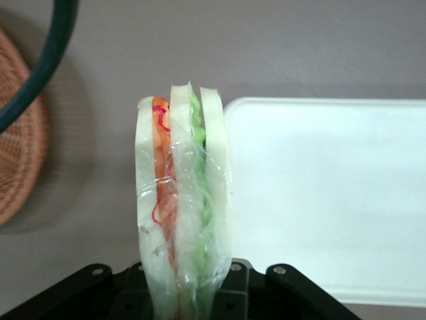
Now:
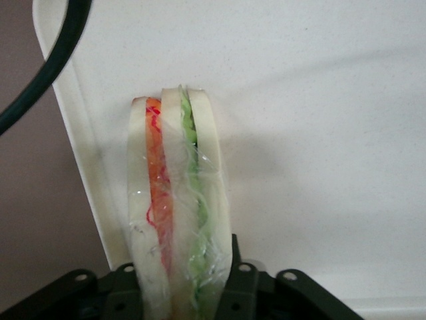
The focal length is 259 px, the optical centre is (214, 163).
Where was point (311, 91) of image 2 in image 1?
[346, 178]
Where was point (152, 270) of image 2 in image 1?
moved
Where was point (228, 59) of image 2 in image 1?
[311, 157]
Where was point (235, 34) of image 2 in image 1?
[317, 146]
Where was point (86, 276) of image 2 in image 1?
on the gripper
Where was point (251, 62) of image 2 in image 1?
[322, 160]
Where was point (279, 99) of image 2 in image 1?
[331, 179]
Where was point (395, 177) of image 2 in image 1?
[377, 225]
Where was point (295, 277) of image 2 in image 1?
on the gripper
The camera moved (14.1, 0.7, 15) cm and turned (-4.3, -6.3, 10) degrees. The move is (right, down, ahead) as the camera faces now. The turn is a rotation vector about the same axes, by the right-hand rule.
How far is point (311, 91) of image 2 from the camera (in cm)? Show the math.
Match in image 1: (346, 178)
Lens distortion: small
Corrected for the turn = (346, 178) rotated by (4.3, 6.3, -10) degrees = (383, 132)
Parallax in x = 383 - 311 = 72 px
Pixels from centre = 383 - 214 = 169 px
Depth = (focal length * move right - pixels from centre * move ahead) / parallax = (259 * 14.1 - 169 * 15) / 72 = (3651.9 - 2535) / 72 = 1116.9 / 72 = 15.5 cm
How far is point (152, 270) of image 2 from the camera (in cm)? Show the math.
Match in image 1: it moved, so can't triangulate
Depth ~ 10.3 cm
